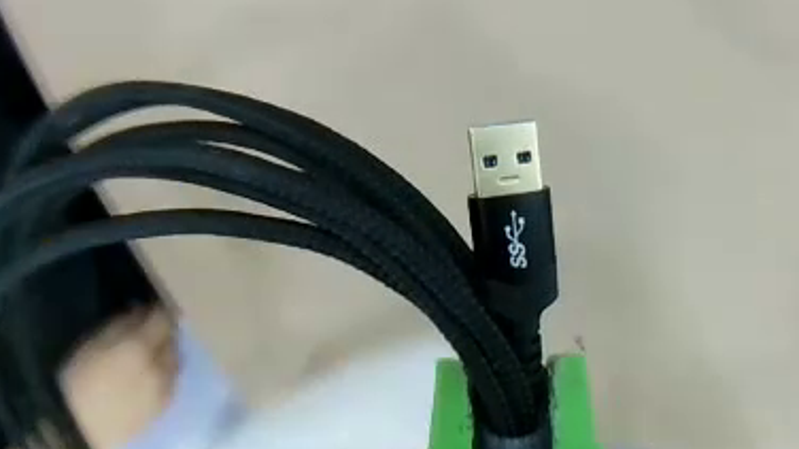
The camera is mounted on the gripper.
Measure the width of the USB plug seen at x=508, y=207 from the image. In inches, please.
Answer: about 0.5 inches
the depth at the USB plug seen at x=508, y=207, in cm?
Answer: about 13.3 centimeters
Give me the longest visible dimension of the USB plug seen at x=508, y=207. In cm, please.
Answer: about 4.4 centimeters
